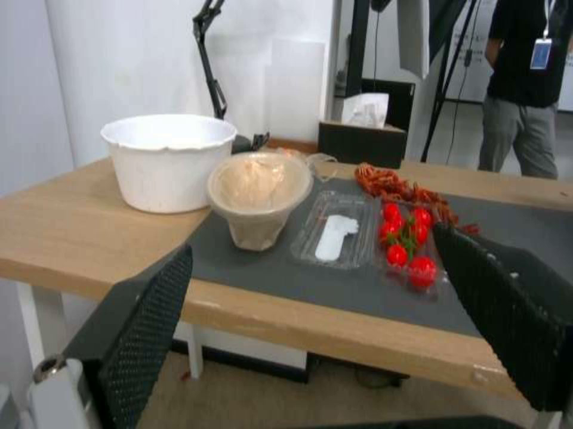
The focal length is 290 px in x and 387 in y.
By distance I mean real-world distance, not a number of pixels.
As the crow flies, the spot at x=206, y=24 to the spot at x=197, y=162 is 17 inches.
The z-distance from the camera to the spot at x=206, y=24 is 30 inches.
Between the spot at x=197, y=162 and the spot at x=437, y=157, the lens is nearest to the spot at x=197, y=162.
The camera depth at the spot at x=122, y=89 is 38 inches.
In this image, the depth of the spot at x=468, y=34 is roughly 88 inches.
Of the spot at x=512, y=267 and the spot at x=231, y=404, the one in front from the camera's view is the spot at x=512, y=267.
